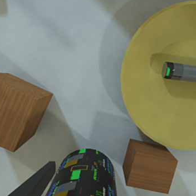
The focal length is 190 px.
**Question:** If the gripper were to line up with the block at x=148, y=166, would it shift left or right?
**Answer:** Right, I think.

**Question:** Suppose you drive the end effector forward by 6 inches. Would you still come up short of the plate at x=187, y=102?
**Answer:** no

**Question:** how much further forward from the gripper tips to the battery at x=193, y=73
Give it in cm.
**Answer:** I'd say 8.5 centimetres.

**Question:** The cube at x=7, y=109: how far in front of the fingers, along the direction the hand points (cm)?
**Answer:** 4.1 centimetres ahead.

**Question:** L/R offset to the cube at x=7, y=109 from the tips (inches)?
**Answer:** Around 4.0 inches left.

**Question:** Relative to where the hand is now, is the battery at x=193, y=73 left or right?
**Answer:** Right!

